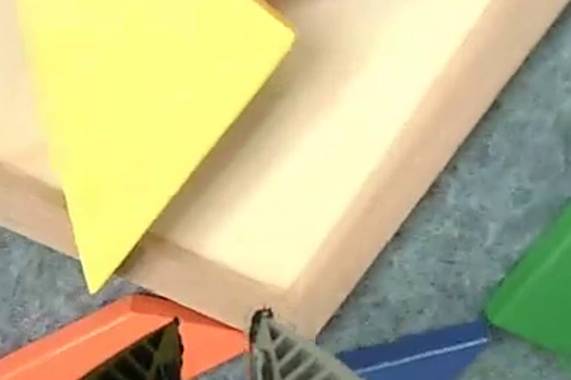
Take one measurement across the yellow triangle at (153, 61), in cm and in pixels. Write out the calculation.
Physical size ≈ 4.9 cm
Edge pixels: (34, 89), (290, 30)
Apparent size = √((290 − 34)² + (89 − 30)²) = 263 px
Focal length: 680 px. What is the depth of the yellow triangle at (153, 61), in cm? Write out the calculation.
Depth = focal length × physical size ÷ apparent size = 680 × 4.9 ÷ 263 = 12.7 cm
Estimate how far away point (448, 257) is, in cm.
16.6
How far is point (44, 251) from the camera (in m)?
0.16
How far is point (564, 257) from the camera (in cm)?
15.7
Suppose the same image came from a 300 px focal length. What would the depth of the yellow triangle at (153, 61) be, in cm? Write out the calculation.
Depth = focal length × physical size ÷ apparent size = 300 × 4.9 ÷ 263 = 5.6 cm
